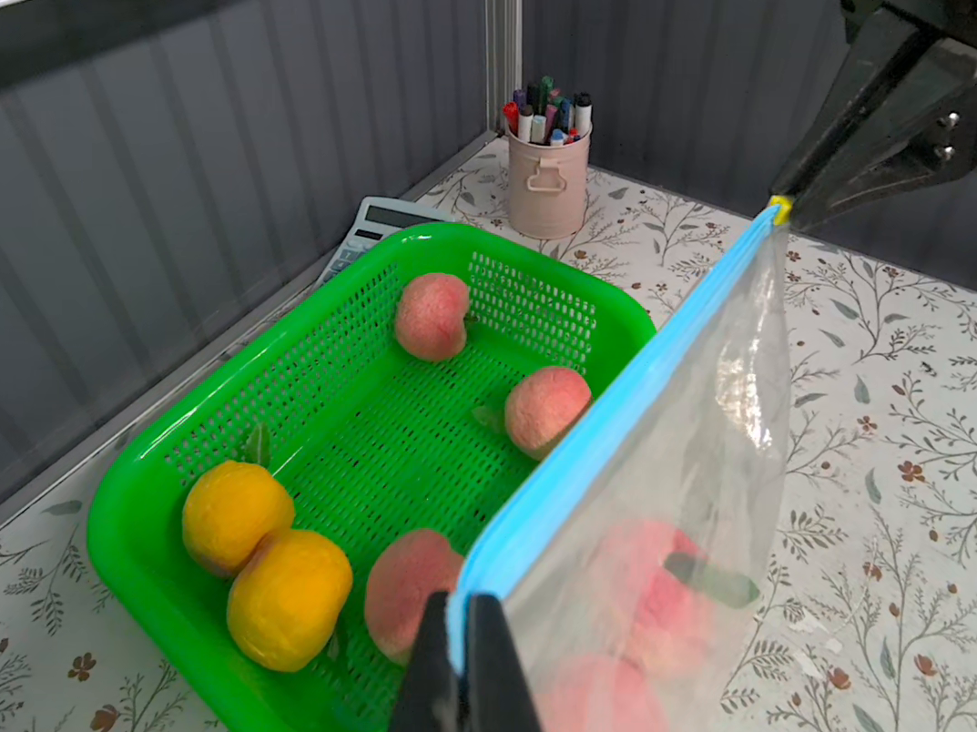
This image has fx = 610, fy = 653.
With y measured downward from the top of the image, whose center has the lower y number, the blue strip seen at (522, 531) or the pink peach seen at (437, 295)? The pink peach.
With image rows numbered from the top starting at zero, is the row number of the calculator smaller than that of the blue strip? Yes.
